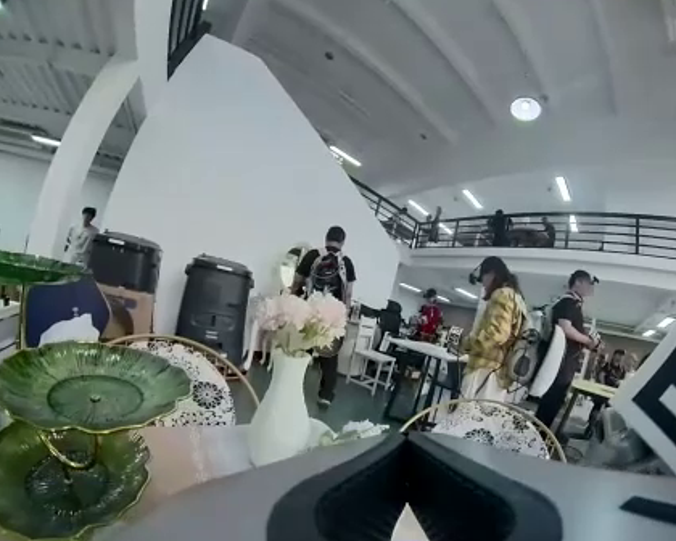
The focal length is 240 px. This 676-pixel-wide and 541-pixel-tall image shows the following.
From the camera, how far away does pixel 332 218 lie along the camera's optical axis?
11.192 ft

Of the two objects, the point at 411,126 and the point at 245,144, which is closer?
the point at 245,144

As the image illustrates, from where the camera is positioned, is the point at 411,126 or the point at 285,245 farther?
the point at 411,126

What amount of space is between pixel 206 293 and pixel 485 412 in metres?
2.124

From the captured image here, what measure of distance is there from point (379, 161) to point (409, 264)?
3.002 metres

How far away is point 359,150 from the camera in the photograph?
6.478 metres

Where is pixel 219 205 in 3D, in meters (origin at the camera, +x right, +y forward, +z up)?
(-1.288, 2.661, 0.722)

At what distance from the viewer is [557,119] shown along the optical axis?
3.242 metres

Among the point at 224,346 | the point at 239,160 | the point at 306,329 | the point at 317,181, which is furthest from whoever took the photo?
the point at 317,181

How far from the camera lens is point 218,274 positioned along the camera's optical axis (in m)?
2.042

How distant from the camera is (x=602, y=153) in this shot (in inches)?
113.97

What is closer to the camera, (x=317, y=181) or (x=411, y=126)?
(x=317, y=181)

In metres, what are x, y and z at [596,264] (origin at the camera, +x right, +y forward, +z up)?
(4.045, 2.559, 0.312)

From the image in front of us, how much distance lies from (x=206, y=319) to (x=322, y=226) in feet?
6.189

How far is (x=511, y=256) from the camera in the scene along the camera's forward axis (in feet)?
12.528

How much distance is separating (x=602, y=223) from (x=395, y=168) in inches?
202.65

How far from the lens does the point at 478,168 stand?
5.095m

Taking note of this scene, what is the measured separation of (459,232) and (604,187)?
3472 millimetres

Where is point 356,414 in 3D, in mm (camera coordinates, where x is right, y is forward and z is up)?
(117, 1913, -1265)

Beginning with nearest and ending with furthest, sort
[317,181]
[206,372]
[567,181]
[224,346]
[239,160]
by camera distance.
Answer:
[206,372], [224,346], [239,160], [317,181], [567,181]

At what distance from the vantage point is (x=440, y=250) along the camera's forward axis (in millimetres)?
5228

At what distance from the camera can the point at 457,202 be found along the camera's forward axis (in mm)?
6175

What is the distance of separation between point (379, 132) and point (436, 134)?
4.624 ft
